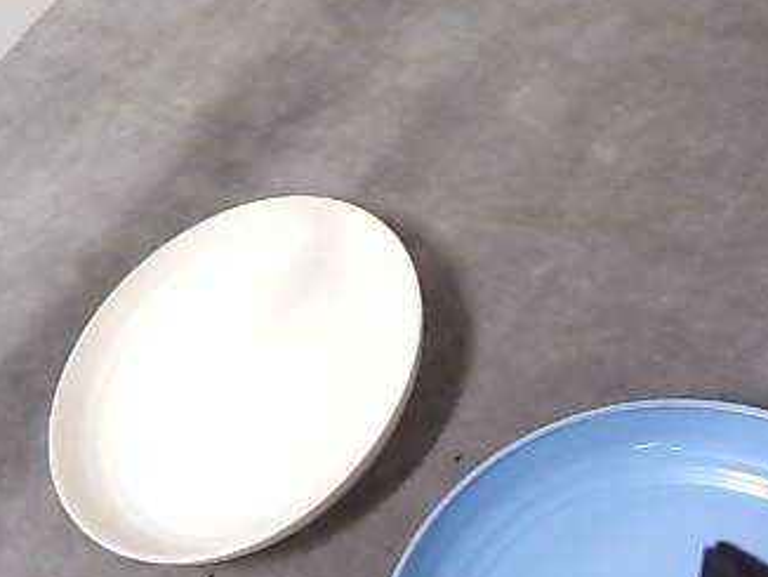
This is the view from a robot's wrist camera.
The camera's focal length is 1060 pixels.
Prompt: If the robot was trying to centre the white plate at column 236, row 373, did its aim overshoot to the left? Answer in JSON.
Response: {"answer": "no"}

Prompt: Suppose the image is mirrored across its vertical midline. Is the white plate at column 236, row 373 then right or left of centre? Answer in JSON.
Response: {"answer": "right"}

